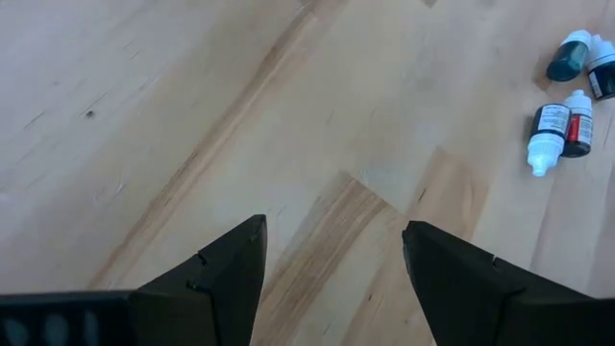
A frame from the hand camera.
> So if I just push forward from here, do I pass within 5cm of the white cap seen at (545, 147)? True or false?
False.
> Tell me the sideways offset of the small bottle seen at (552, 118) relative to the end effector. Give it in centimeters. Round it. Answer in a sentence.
The sideways correction needed to align the end effector with the small bottle seen at (552, 118) is 14cm to the right.
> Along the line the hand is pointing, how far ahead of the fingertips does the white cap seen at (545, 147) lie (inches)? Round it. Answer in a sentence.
For the fingertips to be even with the white cap seen at (545, 147), the arm must advance 3in.
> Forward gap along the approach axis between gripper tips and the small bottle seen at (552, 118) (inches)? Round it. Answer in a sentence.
Moving straight along its axis, the tool tip reaches the level of the small bottle seen at (552, 118) after 4in.
